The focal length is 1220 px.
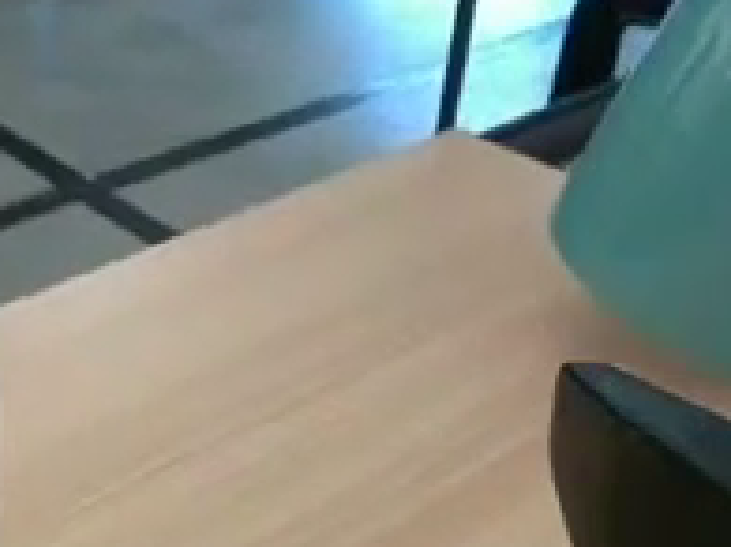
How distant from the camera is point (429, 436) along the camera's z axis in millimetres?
322

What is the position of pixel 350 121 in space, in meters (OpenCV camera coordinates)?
(-0.043, -0.335, 2.687)

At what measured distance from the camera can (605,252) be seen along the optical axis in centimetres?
34.7

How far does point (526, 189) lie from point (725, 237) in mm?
141

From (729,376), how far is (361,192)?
0.146m

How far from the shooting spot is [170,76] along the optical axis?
2.765m

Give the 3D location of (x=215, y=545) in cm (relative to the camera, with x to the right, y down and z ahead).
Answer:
(-3.4, 6.1, 27.3)

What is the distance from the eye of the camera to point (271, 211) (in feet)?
1.383

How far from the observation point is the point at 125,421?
0.308 meters

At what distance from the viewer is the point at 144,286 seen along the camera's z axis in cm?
36.9

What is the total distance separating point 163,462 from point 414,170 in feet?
0.660

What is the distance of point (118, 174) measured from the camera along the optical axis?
231.5cm

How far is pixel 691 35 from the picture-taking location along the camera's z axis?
1.075 ft

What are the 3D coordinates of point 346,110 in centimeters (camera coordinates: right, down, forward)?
(-5.2, -36.8, 274.7)

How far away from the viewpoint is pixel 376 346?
356mm

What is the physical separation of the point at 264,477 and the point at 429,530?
0.133 ft
